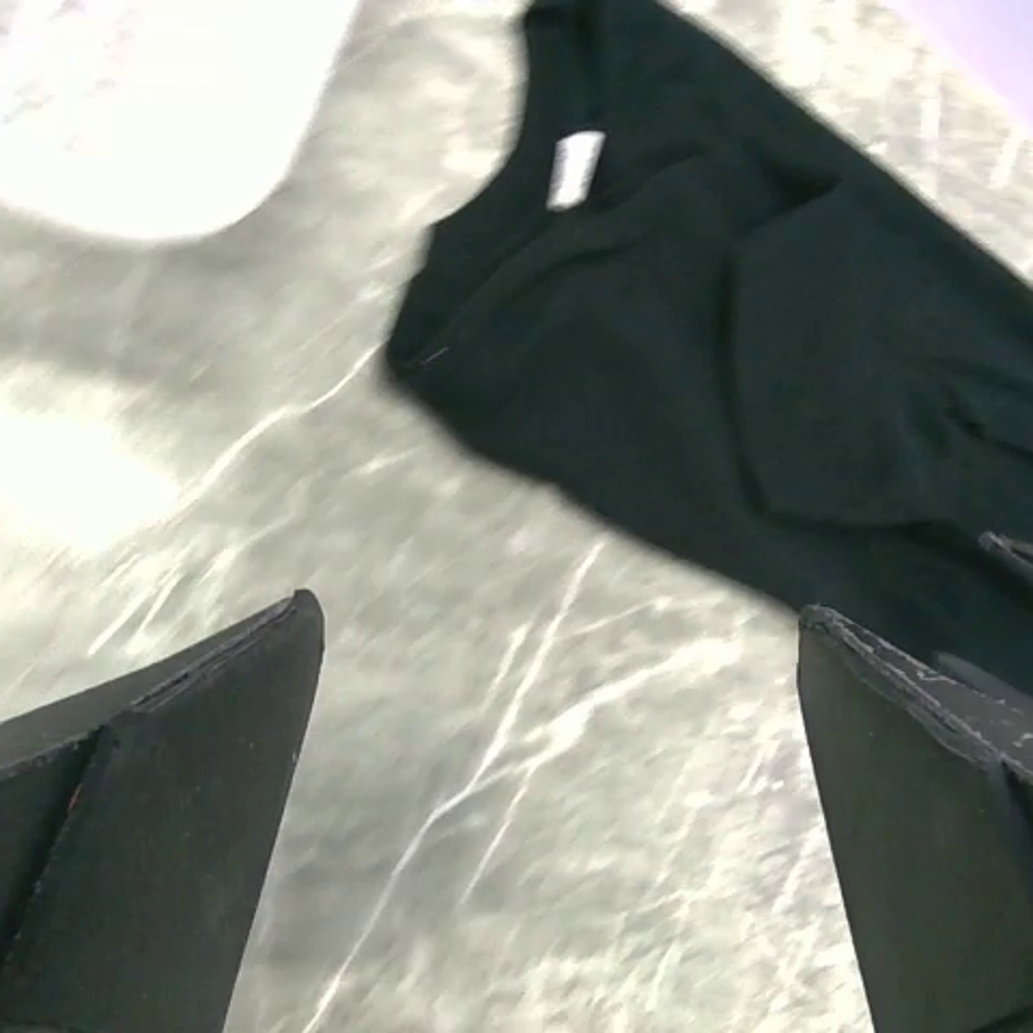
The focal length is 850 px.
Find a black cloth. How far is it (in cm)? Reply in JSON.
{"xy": [750, 354], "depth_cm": 40.5}
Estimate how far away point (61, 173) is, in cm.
26.8
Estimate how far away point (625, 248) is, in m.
0.372
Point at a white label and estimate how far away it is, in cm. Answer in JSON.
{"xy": [577, 151], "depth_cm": 35.9}
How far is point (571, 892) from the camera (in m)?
0.346
